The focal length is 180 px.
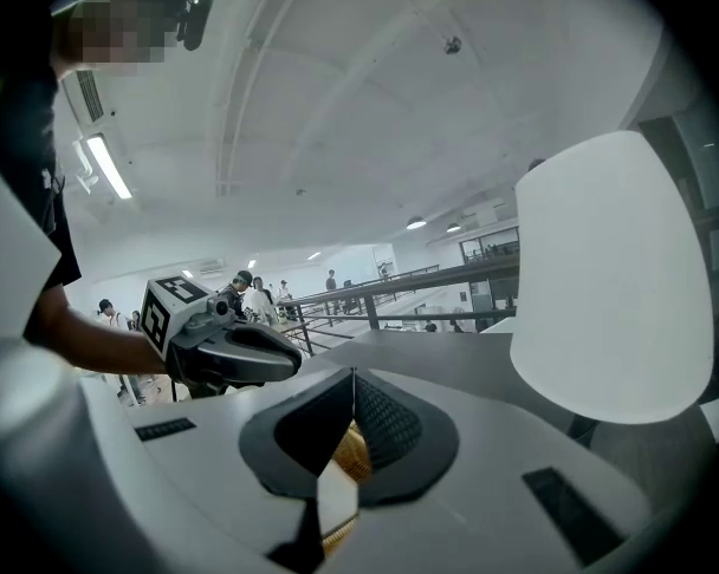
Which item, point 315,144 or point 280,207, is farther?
point 280,207

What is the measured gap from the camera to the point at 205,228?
129.19 inches

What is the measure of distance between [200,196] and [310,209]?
2501mm

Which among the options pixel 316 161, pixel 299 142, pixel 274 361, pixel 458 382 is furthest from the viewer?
pixel 316 161

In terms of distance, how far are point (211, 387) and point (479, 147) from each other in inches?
204.52

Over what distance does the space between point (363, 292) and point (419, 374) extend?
81.4cm

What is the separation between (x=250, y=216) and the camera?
143.00 inches

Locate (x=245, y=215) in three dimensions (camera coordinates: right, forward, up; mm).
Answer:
(-2646, 3540, 1655)

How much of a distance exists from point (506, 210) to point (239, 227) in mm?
7910

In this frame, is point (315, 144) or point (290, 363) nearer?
point (290, 363)

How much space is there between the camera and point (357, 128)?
2405 millimetres

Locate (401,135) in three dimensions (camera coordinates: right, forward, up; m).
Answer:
(0.806, 2.693, 2.843)

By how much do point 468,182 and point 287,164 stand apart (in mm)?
4979

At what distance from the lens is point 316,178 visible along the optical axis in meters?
3.48

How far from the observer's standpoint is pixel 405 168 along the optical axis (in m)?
3.66

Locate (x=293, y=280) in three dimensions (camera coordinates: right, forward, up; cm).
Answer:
(-226.7, 594.1, 22.1)

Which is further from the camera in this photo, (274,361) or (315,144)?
(315,144)

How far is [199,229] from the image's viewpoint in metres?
3.22

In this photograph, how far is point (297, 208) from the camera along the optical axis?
4008mm

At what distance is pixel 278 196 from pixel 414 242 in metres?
4.57

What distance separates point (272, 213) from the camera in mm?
3819

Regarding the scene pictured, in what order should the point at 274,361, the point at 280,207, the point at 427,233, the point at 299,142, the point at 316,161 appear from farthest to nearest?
1. the point at 427,233
2. the point at 280,207
3. the point at 316,161
4. the point at 299,142
5. the point at 274,361

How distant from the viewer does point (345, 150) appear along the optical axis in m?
2.88
